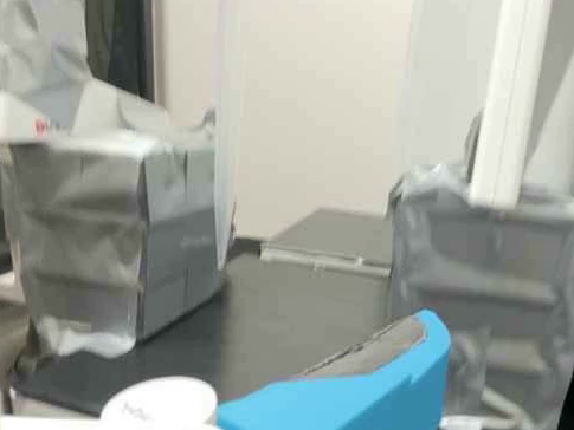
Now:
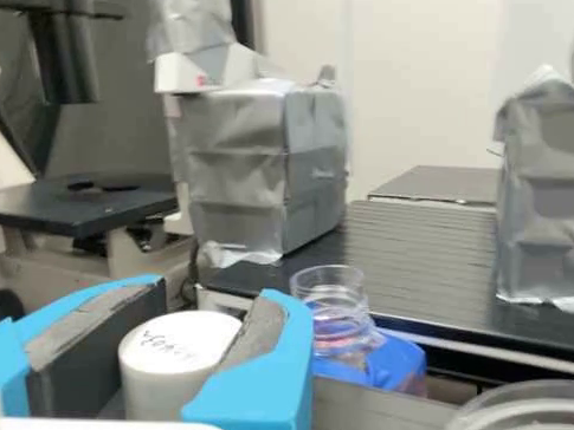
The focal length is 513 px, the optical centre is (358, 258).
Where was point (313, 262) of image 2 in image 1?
[175, 354]
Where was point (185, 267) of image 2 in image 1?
[24, 335]
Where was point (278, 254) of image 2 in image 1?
[131, 340]
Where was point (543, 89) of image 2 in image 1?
[434, 193]
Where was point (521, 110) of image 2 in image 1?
[410, 212]
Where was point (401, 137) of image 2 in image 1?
[309, 170]
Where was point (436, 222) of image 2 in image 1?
[328, 292]
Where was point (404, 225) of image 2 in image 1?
[292, 294]
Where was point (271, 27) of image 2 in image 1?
[174, 42]
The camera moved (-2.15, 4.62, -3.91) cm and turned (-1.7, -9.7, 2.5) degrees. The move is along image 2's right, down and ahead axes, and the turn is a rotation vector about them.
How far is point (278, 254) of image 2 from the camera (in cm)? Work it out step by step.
In image 1: (131, 340)
Lens distortion: small
Corrected for the turn = (131, 340) rotated by (1.7, 9.7, -2.5) degrees = (232, 328)
Disparity in y = 328 - 254 = 74 px
Pixels from centre = 328 - 258 = 70 px
Depth = (focal length * move down - pixels from centre * move ahead) / disparity = (513 * 4.62 - 70 * (-3.91)) / 74 = (2370.06 - (-273.7)) / 74 = 2643.76 / 74 = 35.7 cm
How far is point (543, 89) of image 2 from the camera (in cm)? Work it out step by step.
In image 1: (434, 193)
Lens distortion: small
Corrected for the turn = (434, 193) rotated by (1.7, 9.7, -2.5) degrees = (523, 169)
Disparity in y = 169 - 89 = 80 px
Pixels from centre = 169 - 258 = -89 px
Depth = (focal length * move down - pixels from centre * move ahead) / disparity = (513 * 4.62 - (-89) * (-3.91)) / 80 = (2370.06 - 347.99) / 80 = 2022.07 / 80 = 25.3 cm
